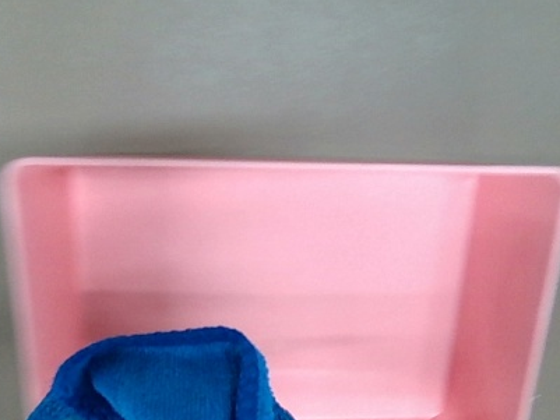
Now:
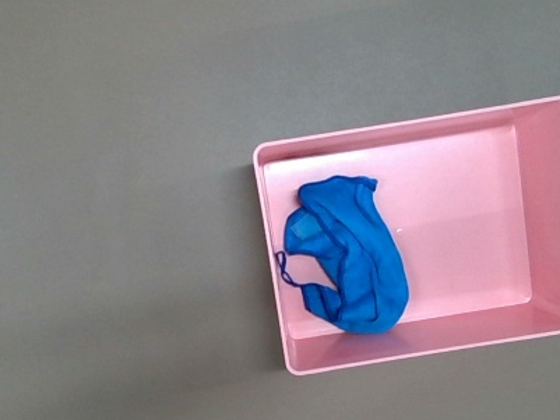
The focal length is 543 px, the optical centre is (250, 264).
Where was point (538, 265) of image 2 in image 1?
[458, 381]
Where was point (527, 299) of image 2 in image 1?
[432, 414]
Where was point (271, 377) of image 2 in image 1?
out of view
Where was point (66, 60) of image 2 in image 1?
out of view
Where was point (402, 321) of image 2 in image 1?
hidden
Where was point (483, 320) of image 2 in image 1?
out of view
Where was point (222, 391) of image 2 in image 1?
out of view
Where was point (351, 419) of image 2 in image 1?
out of view
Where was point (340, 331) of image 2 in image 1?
hidden
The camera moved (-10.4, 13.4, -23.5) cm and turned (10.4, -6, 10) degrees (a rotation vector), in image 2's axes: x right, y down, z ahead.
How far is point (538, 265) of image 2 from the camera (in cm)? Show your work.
In image 1: (458, 381)
Lens distortion: small
Without the rotation = (458, 381) rotated by (-10.4, 6, -10) degrees = (568, 450)
Parallax in y = 450 − 265 = 185 px
Pixels from centre = 450 − 264 = 186 px
Depth = (focal length × move down − pixels from centre × move ahead) / parallax = (543 × 13.4 − 186 × (-23.5)) / 185 = (7276.2 − (-4371)) / 185 = 11647.2 / 185 = 63.0 cm
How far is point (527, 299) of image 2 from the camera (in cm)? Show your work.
In image 1: (432, 414)
Lens distortion: small
Without the rotation = (432, 414) rotated by (-10.4, 6, -10) degrees = (548, 492)
Parallax in y = 492 − 299 = 193 px
Pixels from centre = 492 − 264 = 228 px
Depth = (focal length × move down − pixels from centre × move ahead) / parallax = (543 × 13.4 − 228 × (-23.5)) / 193 = (7276.2 − (-5358)) / 193 = 12634.2 / 193 = 65.5 cm
